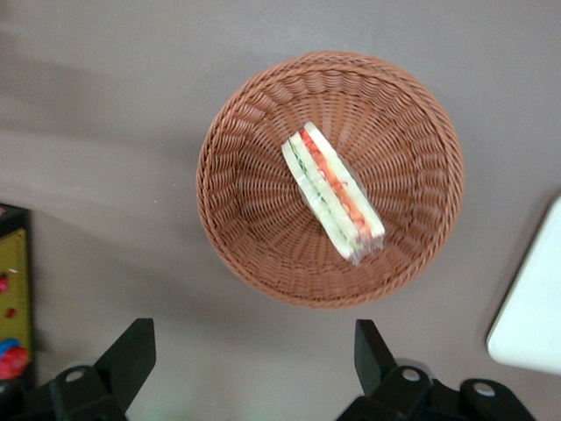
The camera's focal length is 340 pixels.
Depth-wise, pixel 80,110 or pixel 79,288: which comes first?
Pixel 80,110.

How much distance lies between pixel 79,288 and pixel 529,285, point to point? Give it in mm.
638 millimetres.

Pixel 529,285 — depth? Give it in mm.
457 millimetres.

does the camera sit more than 500 millimetres from pixel 546,26
True or false?
False.

